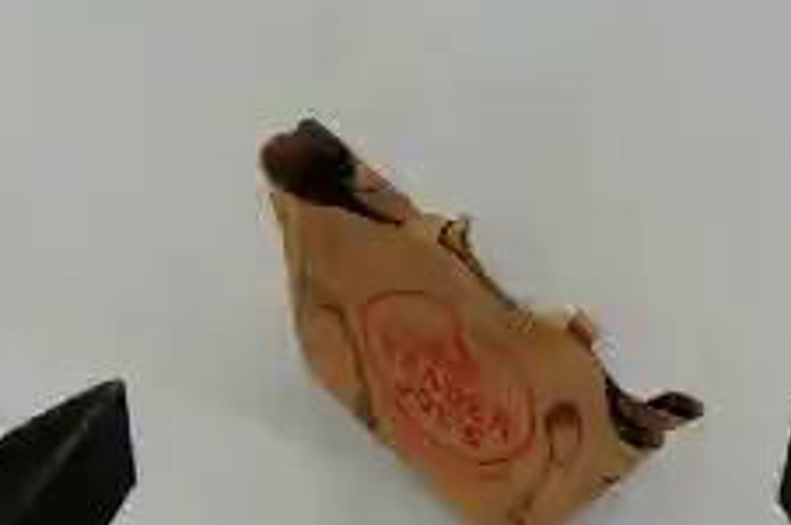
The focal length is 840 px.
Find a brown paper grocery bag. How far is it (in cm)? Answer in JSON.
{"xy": [488, 393], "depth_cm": 65.7}
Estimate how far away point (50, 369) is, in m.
0.90
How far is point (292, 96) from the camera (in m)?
1.01
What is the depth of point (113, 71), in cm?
102.0
